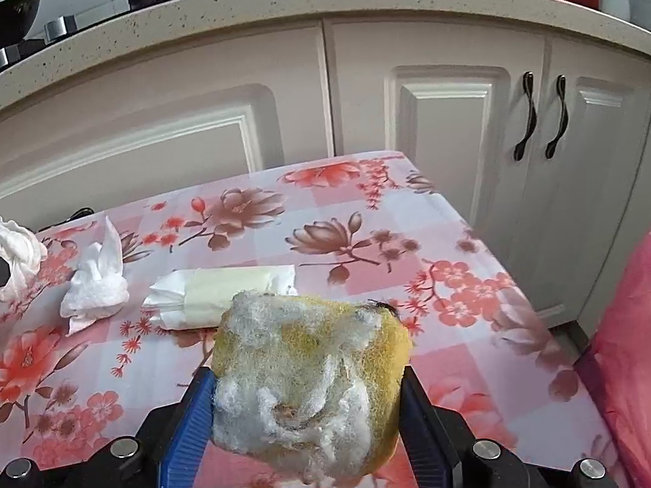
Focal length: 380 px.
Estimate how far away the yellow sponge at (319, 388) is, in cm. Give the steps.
Physical size: about 5.6 cm
Opposite edges: (218, 379), (399, 396)
Size in the image = sqrt((399 - 218)^2 + (396 - 379)^2) = 182 px
Distance = focal length * physical size / size in the image = 380 * 5.6 / 182 = 11.7 cm
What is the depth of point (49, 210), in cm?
39.6
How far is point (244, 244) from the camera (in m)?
0.299
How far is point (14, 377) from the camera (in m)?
0.221
